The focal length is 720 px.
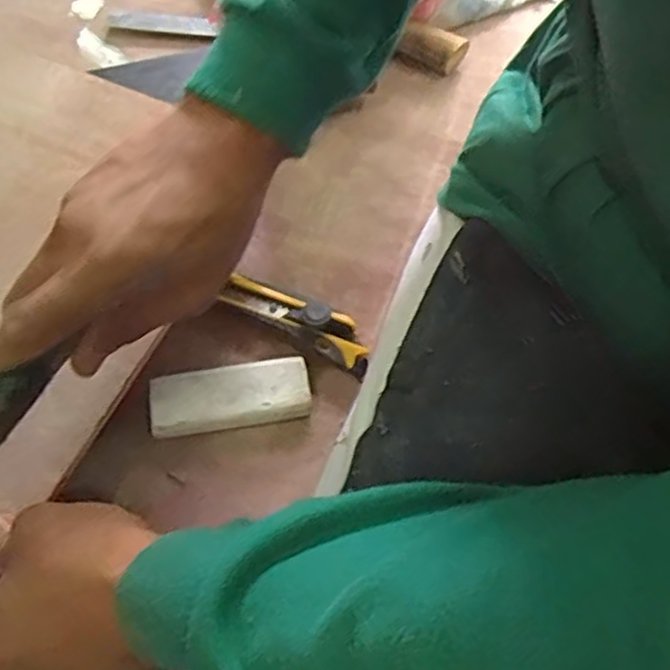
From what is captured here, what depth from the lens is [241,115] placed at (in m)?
0.352

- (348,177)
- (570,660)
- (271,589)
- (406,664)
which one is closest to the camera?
(570,660)

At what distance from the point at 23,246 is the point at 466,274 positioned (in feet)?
0.986

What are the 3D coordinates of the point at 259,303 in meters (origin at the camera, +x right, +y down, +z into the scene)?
(-0.053, -0.022, 0.507)

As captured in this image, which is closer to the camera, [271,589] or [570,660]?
[570,660]

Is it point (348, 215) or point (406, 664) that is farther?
point (348, 215)

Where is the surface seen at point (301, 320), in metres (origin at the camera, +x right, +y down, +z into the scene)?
(-0.023, -0.010, 0.499)

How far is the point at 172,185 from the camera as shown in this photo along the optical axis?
1.103ft

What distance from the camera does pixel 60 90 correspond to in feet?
1.768

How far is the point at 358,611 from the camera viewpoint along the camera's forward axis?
0.201 metres

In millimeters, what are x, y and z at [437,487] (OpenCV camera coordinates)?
(37, 54, 255)

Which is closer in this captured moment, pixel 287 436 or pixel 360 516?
pixel 360 516

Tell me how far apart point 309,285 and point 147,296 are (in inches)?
8.26

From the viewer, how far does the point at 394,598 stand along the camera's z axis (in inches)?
7.73

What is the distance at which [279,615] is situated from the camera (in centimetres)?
22.4

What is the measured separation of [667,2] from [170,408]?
356 millimetres

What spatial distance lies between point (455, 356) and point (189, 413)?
21.3 centimetres

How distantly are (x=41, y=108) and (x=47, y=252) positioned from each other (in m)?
0.249

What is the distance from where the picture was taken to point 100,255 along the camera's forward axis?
0.317 m

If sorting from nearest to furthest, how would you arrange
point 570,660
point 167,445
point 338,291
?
point 570,660 → point 167,445 → point 338,291

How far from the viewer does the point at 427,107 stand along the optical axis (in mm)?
626

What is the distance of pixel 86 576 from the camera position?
11.19 inches

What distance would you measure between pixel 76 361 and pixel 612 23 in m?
0.275
